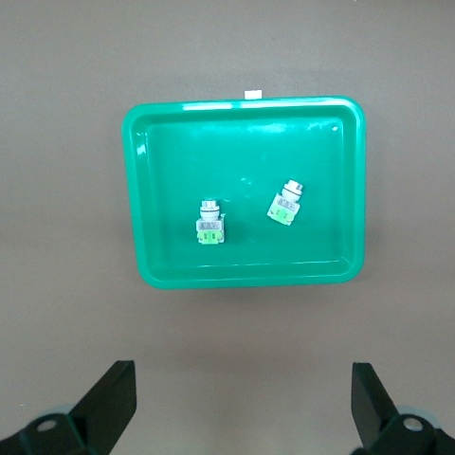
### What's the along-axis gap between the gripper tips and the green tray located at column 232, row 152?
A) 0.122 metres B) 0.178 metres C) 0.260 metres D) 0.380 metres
D

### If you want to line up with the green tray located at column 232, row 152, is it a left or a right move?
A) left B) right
A

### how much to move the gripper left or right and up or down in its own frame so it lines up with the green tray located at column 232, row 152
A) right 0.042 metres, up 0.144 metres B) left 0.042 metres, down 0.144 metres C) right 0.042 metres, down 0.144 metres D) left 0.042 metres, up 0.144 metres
D

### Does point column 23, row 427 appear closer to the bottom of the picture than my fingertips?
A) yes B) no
A

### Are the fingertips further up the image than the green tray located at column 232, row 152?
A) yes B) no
B

